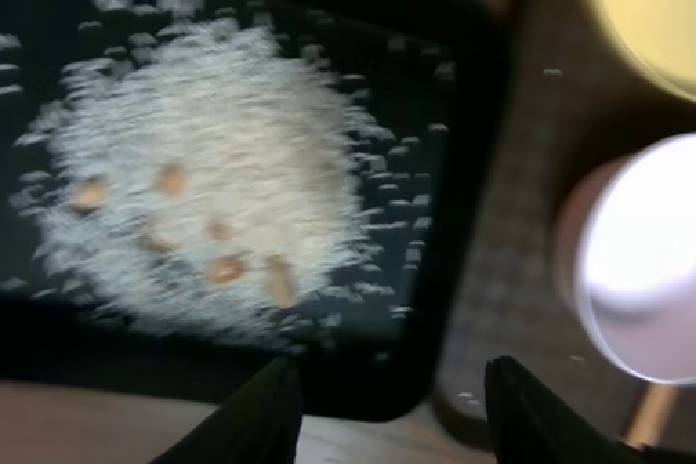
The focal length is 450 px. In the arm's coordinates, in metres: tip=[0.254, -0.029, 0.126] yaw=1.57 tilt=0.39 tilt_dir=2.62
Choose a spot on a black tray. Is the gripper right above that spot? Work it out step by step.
Black tray: at (20, 339)
Going straight down, the gripper lands at: (334, 258)
Error right in the picture ≈ -0.140 m
Error up in the picture ≈ -0.032 m
Picture right, in the arm's axes = (cos(yaw), sin(yaw)) = (cos(1.57), sin(1.57)) = (0.001, 1.000)
Picture up, in the arm's axes = (-sin(yaw), cos(yaw)) = (-1.000, 0.001)
Move = error right × picture right + error up × picture up = -0.140 × (0.001, 1.000) + (-0.032) × (-1.000, 0.001) = (0.032, -0.140) m
Target = tip + move = (0.254, -0.029) + (0.032, -0.140) = (0.286, -0.169) m
Length of the move = √(0.032² + (-0.140)²) = 0.144 m
Lined up (within 0.02 m)? 0.144 ≥ 0.02, so no
